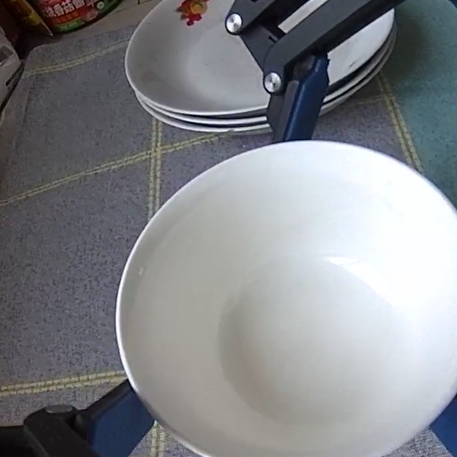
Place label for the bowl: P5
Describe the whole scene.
A white bowl is close to the camera, with dark gripper parts around its edges. Behind it is a stack of white dishes, the top one with a red and yellow decoration. They are on a grey cloth with a checked pattern, and part of a colourful container shows at the top left.
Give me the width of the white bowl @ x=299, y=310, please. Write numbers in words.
Four inches.
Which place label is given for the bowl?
The place label given for the bowl is P5.
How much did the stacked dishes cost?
I can't tell the price of the dishes from a photo.
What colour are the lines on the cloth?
The lines on the cloth are yellow.
